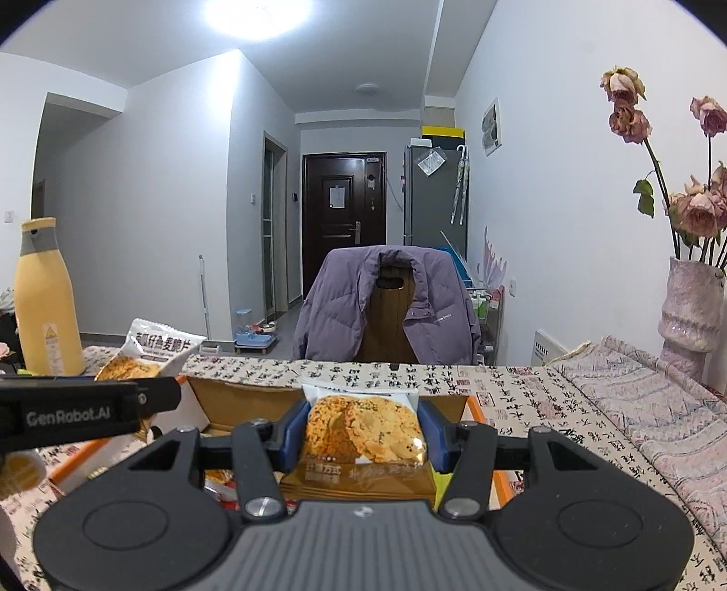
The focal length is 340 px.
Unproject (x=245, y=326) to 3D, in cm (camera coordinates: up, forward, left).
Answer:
(1.7, 293.9, 108.3)

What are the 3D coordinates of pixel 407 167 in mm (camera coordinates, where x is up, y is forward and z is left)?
(1412, 2726, -379)

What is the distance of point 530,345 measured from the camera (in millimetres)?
1449

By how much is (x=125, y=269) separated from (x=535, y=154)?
10.873 ft

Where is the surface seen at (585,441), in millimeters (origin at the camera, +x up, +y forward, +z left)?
(-136, 327, -266)

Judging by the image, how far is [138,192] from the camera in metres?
2.374

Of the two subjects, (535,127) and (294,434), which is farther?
(535,127)

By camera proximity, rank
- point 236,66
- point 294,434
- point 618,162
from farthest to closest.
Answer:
point 236,66, point 618,162, point 294,434

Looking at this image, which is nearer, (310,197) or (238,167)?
(238,167)

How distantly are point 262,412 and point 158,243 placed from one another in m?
2.855

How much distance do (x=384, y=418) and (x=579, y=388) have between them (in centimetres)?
48.5

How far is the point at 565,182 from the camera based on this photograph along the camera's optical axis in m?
1.043

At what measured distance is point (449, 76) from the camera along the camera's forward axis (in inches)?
97.08

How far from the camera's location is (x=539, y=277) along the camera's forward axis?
53.74 inches

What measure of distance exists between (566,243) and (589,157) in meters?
0.356

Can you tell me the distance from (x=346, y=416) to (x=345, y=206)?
4.682m

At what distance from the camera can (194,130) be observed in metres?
2.234

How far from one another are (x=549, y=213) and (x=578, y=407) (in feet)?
3.627

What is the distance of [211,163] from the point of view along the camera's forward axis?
7.622 feet

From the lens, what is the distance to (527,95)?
121.6 centimetres

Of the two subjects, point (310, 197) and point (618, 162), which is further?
point (310, 197)

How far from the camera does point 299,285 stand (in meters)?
4.669

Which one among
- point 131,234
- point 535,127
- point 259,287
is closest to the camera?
point 535,127
